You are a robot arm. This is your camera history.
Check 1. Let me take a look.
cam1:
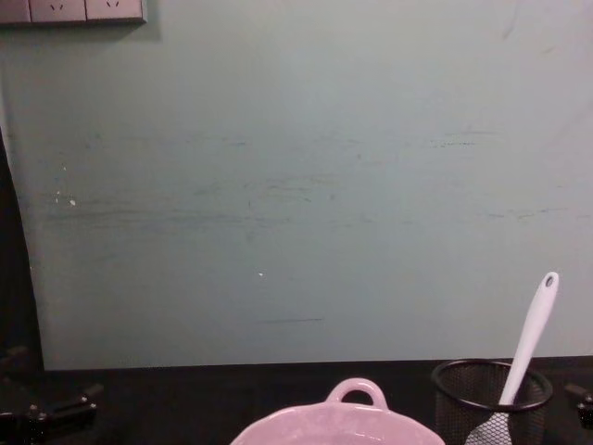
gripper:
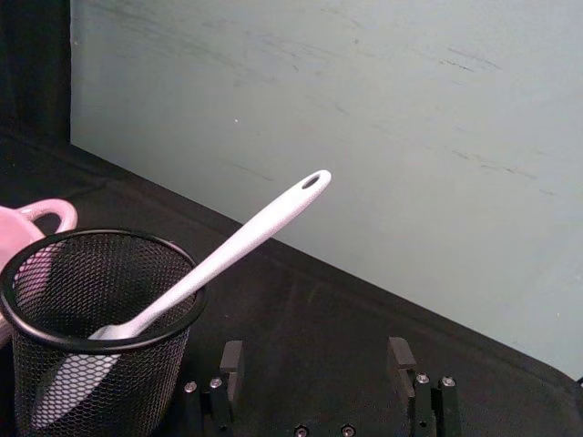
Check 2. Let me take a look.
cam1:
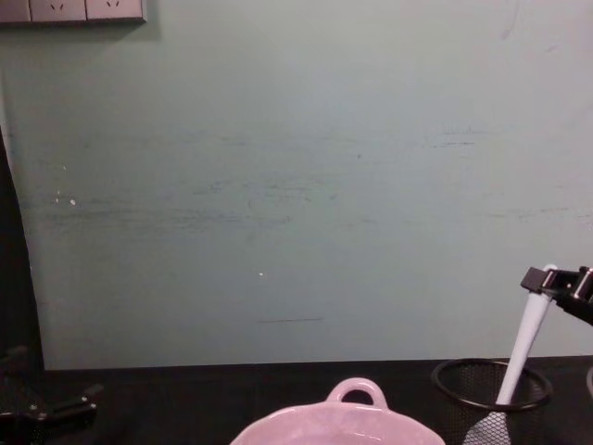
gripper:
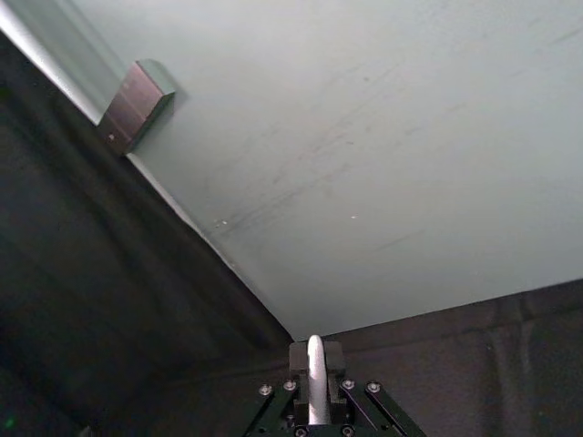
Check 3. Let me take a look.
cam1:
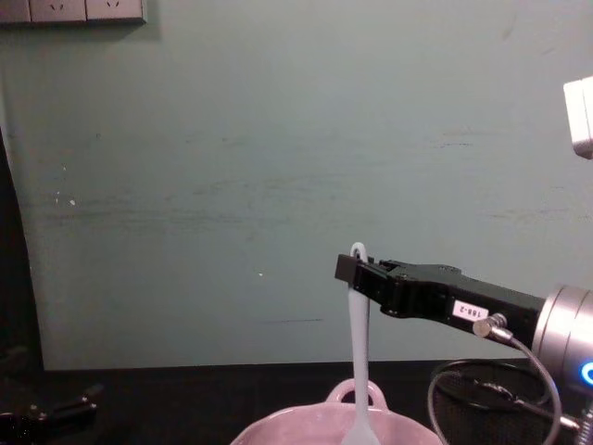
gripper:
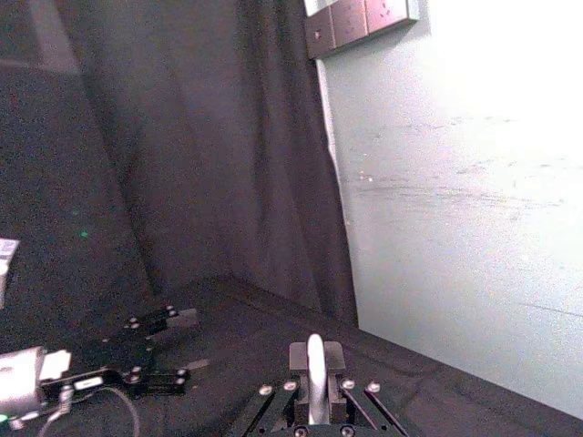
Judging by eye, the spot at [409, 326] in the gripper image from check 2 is 40.0 cm from the camera.
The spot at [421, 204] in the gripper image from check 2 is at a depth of 67.4 cm.
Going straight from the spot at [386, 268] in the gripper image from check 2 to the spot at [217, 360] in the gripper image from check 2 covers 39.8 cm.
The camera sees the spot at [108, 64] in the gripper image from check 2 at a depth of 80.3 cm.
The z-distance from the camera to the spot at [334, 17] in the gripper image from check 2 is 56.9 cm.
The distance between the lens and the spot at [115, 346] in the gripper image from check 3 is 36.4 cm.
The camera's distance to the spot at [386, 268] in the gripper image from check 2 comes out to 78.2 cm.
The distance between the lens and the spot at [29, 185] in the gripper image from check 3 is 65.6 cm.
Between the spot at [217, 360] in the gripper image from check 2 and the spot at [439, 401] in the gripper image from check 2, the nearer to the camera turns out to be the spot at [439, 401] in the gripper image from check 2.
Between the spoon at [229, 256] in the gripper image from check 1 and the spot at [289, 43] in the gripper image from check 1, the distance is 57.5 cm.
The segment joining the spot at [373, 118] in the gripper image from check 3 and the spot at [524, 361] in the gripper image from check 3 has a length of 56.5 cm.
